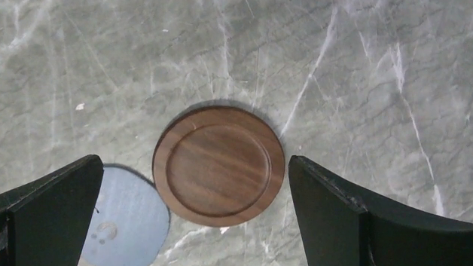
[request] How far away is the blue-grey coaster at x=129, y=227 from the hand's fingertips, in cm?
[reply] About 12.1 centimetres.
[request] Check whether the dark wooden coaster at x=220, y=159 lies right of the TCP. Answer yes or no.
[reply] yes
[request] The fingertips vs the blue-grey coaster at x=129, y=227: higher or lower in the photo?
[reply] Higher.
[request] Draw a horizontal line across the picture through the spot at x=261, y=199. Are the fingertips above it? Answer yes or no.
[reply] Yes.
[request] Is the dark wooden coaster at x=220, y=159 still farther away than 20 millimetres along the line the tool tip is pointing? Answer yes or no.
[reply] yes
